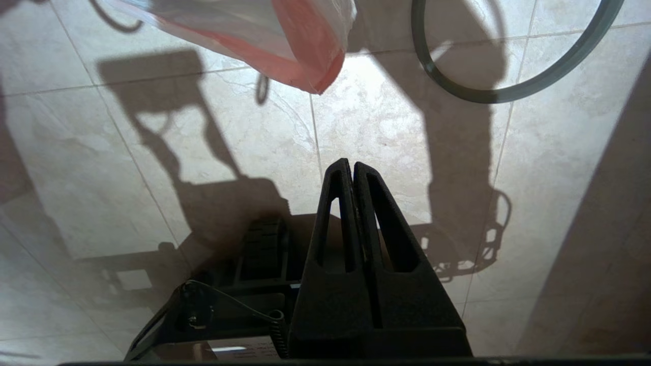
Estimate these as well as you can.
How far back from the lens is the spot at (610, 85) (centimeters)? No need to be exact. 47
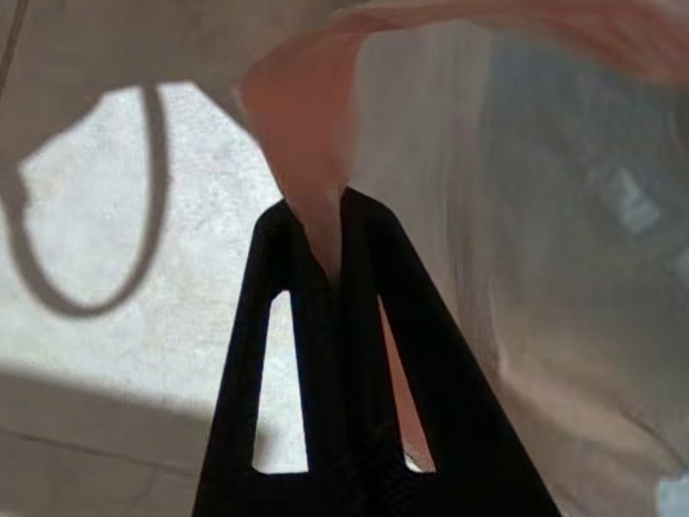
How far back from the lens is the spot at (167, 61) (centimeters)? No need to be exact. 32
